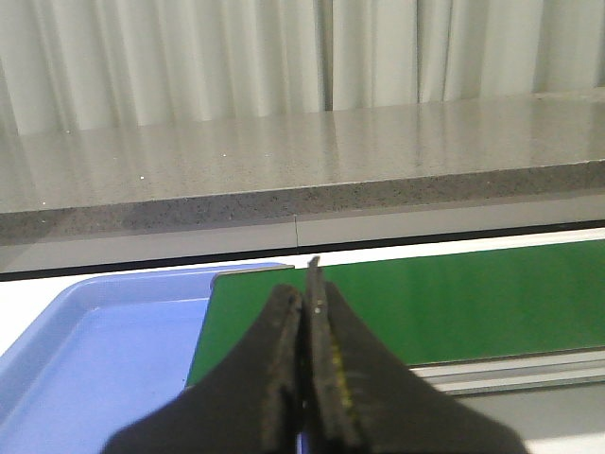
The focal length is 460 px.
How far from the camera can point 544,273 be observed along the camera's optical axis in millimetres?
396

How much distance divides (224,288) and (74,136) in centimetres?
89.5

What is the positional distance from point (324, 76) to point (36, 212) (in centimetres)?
76.8

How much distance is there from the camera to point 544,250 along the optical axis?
43.4cm

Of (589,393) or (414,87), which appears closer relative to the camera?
(589,393)

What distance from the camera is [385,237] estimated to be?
0.631 m

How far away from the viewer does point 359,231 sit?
626 millimetres

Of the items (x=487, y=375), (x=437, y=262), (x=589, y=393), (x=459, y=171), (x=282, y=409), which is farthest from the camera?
(x=459, y=171)

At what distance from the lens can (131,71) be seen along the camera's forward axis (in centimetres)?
111.5

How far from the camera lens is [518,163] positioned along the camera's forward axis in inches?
24.19

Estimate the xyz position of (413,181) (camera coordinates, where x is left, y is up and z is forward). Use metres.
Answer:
(-0.142, 0.032, 0.599)

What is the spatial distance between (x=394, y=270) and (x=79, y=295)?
0.353 metres

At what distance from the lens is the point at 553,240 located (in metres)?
0.600

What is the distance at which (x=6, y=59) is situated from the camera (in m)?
1.093

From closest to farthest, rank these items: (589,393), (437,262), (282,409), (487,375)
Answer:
(282,409)
(487,375)
(589,393)
(437,262)

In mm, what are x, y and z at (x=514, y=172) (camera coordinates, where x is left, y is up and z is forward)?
(-269, 42, 594)

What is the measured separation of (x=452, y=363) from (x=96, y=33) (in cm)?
108.1

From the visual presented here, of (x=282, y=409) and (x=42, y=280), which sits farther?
(x=42, y=280)

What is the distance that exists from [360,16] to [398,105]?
232 millimetres

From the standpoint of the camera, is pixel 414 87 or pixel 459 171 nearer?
pixel 459 171

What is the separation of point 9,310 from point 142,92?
70.6 cm

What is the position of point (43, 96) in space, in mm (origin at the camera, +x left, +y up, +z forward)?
(628, 265, 1127)

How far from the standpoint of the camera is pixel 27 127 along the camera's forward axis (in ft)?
3.769
